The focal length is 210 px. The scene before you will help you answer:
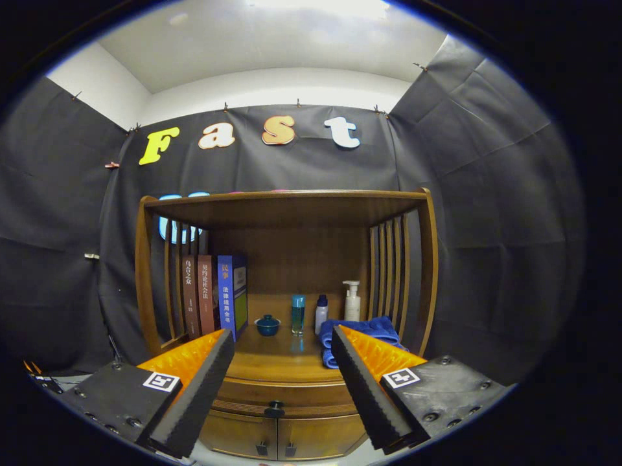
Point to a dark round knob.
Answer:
(275, 409)

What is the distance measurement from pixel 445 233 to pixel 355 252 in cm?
56.2

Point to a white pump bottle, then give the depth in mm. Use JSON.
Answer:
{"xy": [352, 301], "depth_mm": 564}

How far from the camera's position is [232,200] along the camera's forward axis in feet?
1.138

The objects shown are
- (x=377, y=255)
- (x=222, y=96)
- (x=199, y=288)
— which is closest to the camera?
(x=199, y=288)

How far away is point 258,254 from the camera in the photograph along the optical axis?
675mm

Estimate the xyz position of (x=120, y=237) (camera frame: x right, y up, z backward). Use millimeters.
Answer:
(-1144, -14, -906)

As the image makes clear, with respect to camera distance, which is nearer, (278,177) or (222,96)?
(278,177)

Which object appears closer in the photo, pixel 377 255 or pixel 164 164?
pixel 377 255

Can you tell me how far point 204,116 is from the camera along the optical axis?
1100 mm

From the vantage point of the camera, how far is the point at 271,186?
3.393 ft

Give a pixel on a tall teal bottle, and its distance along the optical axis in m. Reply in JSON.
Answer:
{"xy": [299, 313], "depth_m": 0.548}

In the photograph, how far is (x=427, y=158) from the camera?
99.9 centimetres

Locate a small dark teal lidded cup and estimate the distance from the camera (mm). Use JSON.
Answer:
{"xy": [267, 325], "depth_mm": 519}

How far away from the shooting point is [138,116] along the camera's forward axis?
3.607 ft

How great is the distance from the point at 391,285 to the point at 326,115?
1204 millimetres

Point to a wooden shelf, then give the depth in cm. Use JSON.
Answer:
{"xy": [289, 204], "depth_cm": 39.0}

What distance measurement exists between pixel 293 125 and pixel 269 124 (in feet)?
0.462

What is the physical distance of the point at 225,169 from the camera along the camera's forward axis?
103.9cm

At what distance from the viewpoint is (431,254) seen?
1.125 feet

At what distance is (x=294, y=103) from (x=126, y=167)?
1269mm

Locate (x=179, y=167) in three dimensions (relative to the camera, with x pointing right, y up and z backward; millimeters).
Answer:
(-757, 456, -1020)

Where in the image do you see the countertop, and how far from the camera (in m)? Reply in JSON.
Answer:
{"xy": [283, 355], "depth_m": 0.410}
